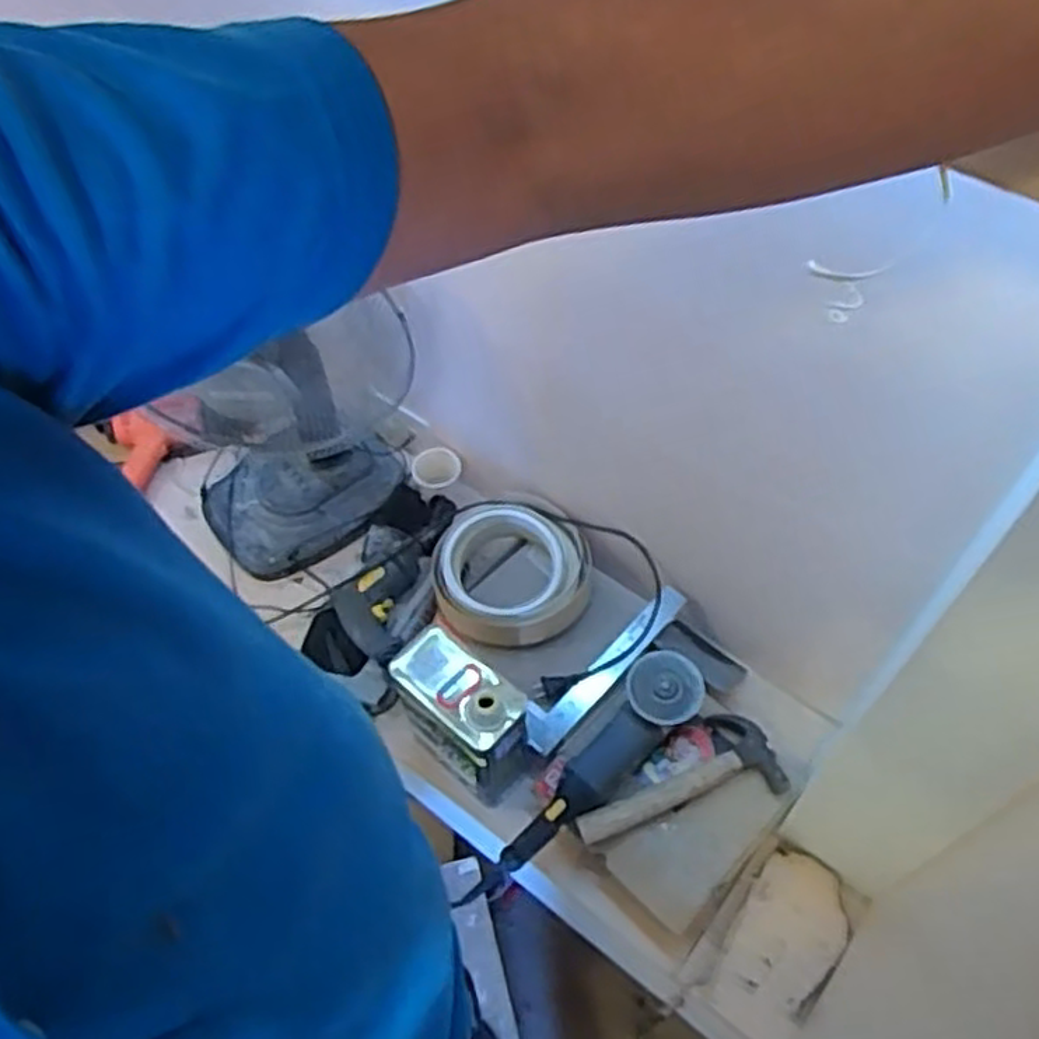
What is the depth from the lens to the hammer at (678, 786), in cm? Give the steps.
Edges: (575, 827), (784, 770)
True size across the view: about 28.4 cm
Size in the image = sqrt((784 - 575)^2 + (827 - 770)^2) = 217 px
Focal length: about 920 px
Distance from the camera = focal length * true size / size in the image = 920 * 28.4 / 217 = 120.4 cm
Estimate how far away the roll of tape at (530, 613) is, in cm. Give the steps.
Edges: (432, 574), (590, 574)
True size across the view: about 23.2 cm
Size in the image = 590 - 432 = 158 px
Distance from the camera = focal length * true size / size in the image = 920 * 23.2 / 158 = 135.1 cm
